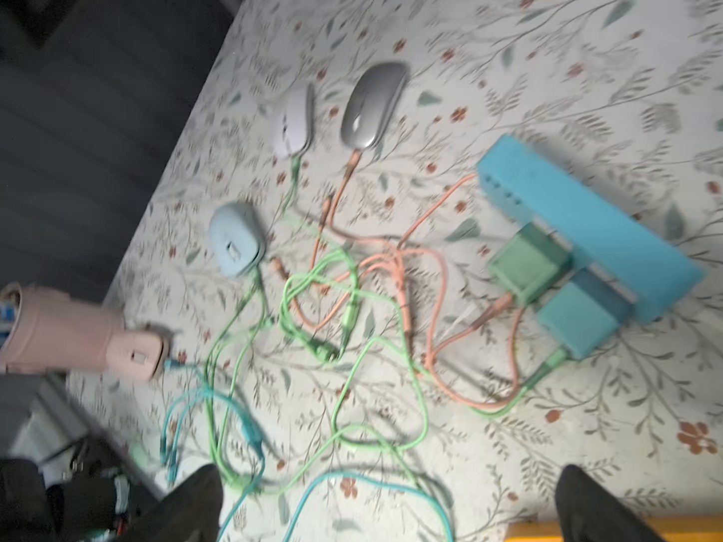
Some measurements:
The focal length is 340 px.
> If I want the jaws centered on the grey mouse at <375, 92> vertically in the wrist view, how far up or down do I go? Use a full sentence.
Viewed through the wrist-mounted camera, the grey mouse at <375, 92> is displaced vertically from the gripper's boresight by 108 millimeters up.
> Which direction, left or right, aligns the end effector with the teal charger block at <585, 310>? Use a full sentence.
Horizontally, the teal charger block at <585, 310> is offset from the gripper to the right.
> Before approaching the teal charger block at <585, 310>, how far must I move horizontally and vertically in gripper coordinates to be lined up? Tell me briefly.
It's 128 millimeters right and 23 millimeters down.
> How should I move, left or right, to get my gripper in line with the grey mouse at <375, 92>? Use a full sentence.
To bring the tool in line with the grey mouse at <375, 92>, nudge it left.
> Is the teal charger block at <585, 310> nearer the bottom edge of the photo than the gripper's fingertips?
No.
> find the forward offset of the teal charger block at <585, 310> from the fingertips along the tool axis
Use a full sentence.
In the gripper's forward direction, the gap from the tips to the teal charger block at <585, 310> measures 137 millimeters.
